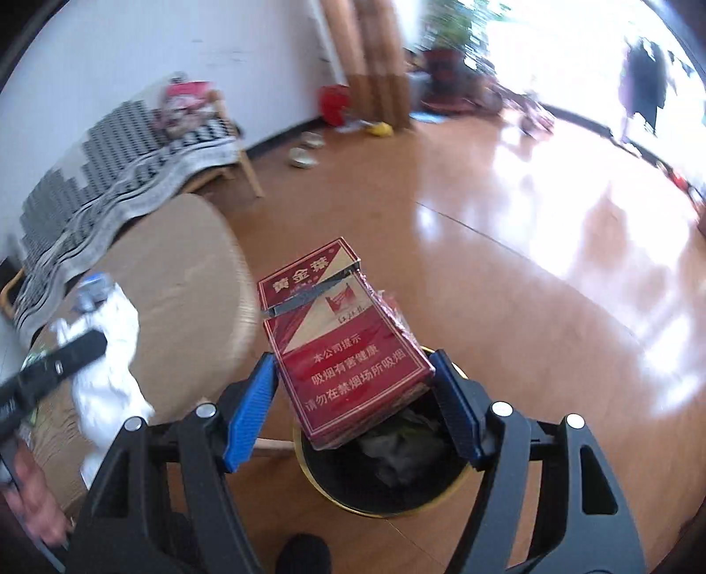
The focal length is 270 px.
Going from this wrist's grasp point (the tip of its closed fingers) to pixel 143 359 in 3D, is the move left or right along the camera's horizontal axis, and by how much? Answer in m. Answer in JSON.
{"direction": "left", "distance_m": 0.217}

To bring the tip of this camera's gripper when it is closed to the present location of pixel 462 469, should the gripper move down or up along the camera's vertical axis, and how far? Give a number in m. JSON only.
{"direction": "down", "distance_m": 0.187}

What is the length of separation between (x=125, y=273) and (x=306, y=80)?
85.54 inches

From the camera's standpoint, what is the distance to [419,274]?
0.788 m

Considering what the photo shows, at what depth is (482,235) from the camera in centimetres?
84.4

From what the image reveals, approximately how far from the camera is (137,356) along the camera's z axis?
21.3 cm

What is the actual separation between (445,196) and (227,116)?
1074 mm

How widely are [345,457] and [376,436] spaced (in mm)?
77

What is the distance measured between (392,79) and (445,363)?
1.895 meters

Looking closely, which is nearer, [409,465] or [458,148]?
[409,465]

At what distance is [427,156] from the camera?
1293 mm

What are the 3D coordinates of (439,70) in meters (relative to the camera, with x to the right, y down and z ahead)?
(0.666, -1.721, 1.525)

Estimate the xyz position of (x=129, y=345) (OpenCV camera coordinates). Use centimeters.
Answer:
(-15.5, 3.8, 13.6)

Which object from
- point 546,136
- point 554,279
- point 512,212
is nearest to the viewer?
point 554,279

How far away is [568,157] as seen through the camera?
1.154m

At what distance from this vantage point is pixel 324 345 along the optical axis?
0.114 metres

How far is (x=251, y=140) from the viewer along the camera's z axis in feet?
5.768

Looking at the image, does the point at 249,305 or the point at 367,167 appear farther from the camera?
the point at 367,167

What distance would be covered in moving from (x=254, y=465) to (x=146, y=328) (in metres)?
0.460

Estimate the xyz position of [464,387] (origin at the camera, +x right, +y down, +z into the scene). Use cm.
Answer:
(3.9, 3.4, 8.6)

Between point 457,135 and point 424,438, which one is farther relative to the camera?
point 457,135

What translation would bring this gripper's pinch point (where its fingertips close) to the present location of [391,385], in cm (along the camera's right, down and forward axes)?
(1.3, 0.0, -3.0)

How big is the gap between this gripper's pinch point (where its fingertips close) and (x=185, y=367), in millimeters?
164

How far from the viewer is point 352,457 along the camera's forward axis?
18.30 inches

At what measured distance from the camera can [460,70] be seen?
58.92 inches

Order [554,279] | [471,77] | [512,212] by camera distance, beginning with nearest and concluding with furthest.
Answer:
[554,279], [512,212], [471,77]

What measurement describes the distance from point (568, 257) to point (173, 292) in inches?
41.35
